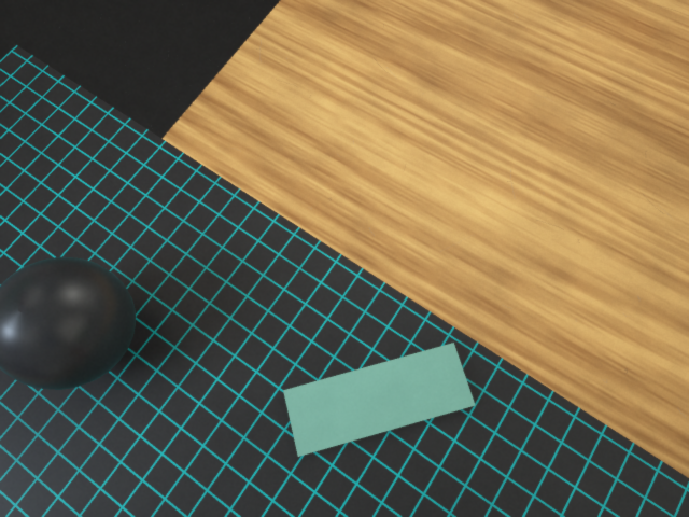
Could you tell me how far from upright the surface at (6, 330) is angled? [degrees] ~69°
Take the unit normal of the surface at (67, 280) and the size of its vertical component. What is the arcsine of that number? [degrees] ~53°
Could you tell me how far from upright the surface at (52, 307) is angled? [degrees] ~67°
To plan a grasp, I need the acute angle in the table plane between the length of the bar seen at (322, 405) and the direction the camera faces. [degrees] ~78°
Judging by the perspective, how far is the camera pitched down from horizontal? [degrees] ~72°
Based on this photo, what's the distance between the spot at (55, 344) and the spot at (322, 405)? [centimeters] ~13 cm
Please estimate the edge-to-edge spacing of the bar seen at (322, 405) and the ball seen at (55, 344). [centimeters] ~8 cm
